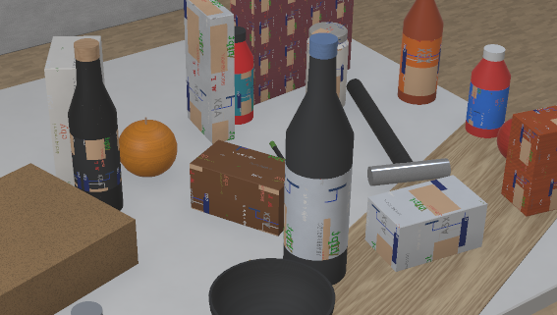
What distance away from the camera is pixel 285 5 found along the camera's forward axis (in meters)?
1.608

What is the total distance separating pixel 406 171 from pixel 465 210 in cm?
17.2

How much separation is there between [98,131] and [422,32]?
54.1 cm

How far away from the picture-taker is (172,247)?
1324 millimetres

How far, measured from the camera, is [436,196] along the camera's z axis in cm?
131.0

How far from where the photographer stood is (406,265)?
4.221ft

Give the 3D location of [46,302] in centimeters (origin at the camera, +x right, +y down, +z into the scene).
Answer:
(-25.7, 16.1, 119.1)

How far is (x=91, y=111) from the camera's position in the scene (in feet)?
4.280

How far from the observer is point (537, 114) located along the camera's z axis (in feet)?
4.514

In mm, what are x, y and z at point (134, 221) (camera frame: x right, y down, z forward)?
(-169, 75, 1259)

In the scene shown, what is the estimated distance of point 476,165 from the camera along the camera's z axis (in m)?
1.503

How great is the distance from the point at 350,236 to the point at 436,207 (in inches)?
4.80

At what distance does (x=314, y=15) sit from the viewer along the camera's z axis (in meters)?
1.658
